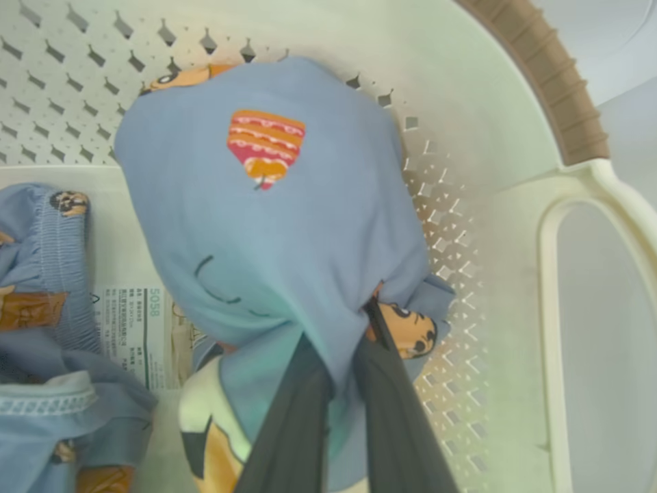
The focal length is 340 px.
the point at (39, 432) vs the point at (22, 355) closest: The point at (39, 432)
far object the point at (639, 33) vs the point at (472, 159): The point at (639, 33)
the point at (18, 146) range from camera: 15.2 cm
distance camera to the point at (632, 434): 26.0 cm
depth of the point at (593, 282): 26.3 cm
